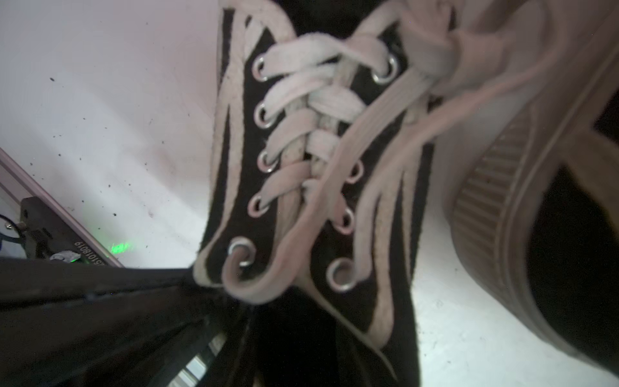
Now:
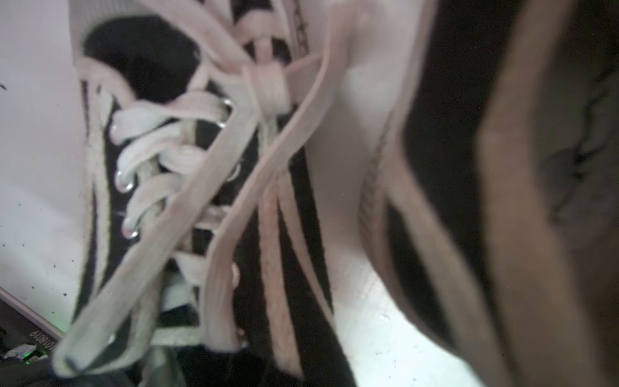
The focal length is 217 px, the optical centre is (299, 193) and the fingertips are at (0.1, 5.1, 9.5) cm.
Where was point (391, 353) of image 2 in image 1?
[433, 335]
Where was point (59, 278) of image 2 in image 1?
[112, 198]
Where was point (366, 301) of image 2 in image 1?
[419, 283]
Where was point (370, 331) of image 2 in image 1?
[420, 311]
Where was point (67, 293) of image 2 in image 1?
[117, 213]
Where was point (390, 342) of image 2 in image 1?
[436, 325]
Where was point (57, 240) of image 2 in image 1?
[121, 160]
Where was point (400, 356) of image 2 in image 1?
[441, 340]
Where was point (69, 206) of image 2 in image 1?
[143, 129]
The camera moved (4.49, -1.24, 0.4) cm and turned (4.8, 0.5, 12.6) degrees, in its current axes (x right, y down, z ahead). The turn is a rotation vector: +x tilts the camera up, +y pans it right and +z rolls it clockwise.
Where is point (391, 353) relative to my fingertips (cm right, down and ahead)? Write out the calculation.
Same point in image 1: (433, 335)
Lens distortion: small
With the camera's turn undone = (433, 335) rotated by (-4.8, -0.5, -12.6) degrees = (469, 326)
Shift in x = 469 - 391 = 78 px
Pixels from centre = 469 - 299 = 170 px
Depth = (focal length · move right - pixels from centre · move ahead) / shift = (217 · 4.49 - 170 · 0.4) / 78 = (974.33 - 68) / 78 = 906.33 / 78 = 11.6 cm
Right of the camera ≈ 4.9 cm
Down from the camera ≈ 8.0 cm
From the fingertips = (right, down, depth) - fingertips = (4.9, 8.0, 11.6) - (0.1, 5.1, 9.5) = (4.8, 2.9, 2.1) cm
If I closed now, would that point be between the fingertips? no
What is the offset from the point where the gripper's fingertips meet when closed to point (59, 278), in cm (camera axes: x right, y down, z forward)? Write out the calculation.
Same point in image 1: (112, 198)
Lens distortion: small
With the camera's turn undone = (112, 198) rotated by (-4.8, -0.5, -12.6) degrees = (114, 258)
Shift in x = 114 - 59 = 55 px
Pixels from centre = 114 - 299 = -185 px
Depth = (focal length · move right - pixels from centre · move ahead) / shift = (217 · 4.49 - (-185) · 0.4) / 55 = (974.33 - (-74)) / 55 = 1048.33 / 55 = 19.1 cm
Right of the camera ≈ -21.2 cm
Down from the camera ≈ 7.0 cm
From the fingertips = (right, down, depth) - fingertips = (-21.2, 7.0, 19.1) - (0.1, 5.1, 9.5) = (-21.3, 1.9, 9.6) cm
If I closed now, would that point be between the fingertips? no
